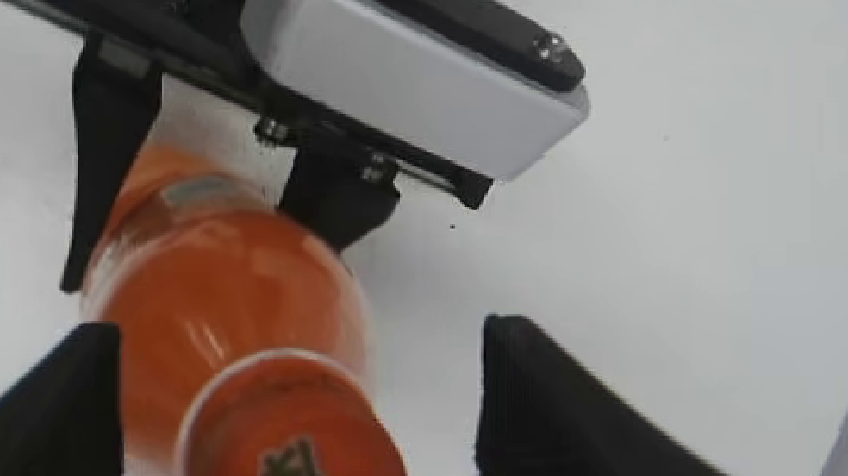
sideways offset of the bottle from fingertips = Left by 0.3 inches
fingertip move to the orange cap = Left by 0.1 inches / down by 0.1 inches / back by 0.6 inches
